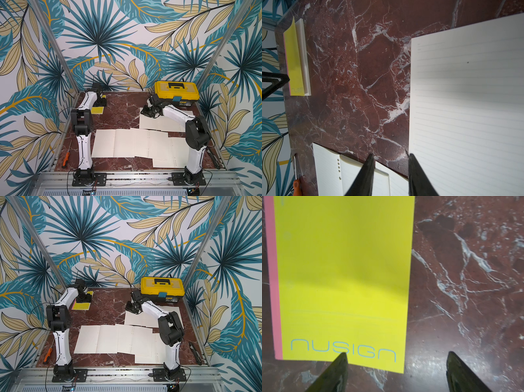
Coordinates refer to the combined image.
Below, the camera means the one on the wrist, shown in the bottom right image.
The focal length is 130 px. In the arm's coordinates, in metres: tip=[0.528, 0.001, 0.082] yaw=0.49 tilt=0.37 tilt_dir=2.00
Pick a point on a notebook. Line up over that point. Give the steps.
Notebook: at (341, 257)
Spot straight below the gripper: (395, 324)
Gap right in the image ≈ -0.059 m
Gap up in the image ≈ 0.071 m
Image right, in the arm's axes = (cos(yaw), sin(yaw)) = (cos(0.49), sin(0.49)) = (0.882, 0.471)
Image up, in the arm's axes = (-sin(yaw), cos(yaw)) = (-0.471, 0.882)
Move = gap right × image right + gap up × image up = -0.059 × (0.882, 0.471) + 0.071 × (-0.471, 0.882) = (-0.085, 0.035) m
Target = tip + move = (0.528, 0.001) + (-0.085, 0.035) = (0.443, 0.036) m
Length of the move = √((-0.085)² + 0.035²) = 0.092 m
Lined up to begin with (within 0.02 m)? 0.092 ≥ 0.02, so no
